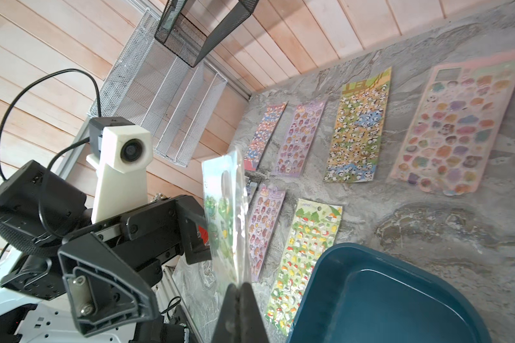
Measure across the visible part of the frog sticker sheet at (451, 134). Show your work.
Real size ~ 19.5 cm
Opposite edges: (429, 191), (483, 58)
Apparent size = sqrt((483 - 429)**2 + (191 - 58)**2) = 144 px
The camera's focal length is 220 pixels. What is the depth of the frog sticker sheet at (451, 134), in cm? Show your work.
Depth = focal length * real size / apparent size = 220 * 19.5 / 144 = 29.8 cm
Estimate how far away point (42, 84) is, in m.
0.621
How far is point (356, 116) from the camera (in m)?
0.438
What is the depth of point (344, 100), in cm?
47.5
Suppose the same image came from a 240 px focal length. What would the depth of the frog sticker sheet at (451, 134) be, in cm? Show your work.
Depth = focal length * real size / apparent size = 240 * 19.5 / 144 = 32.5 cm
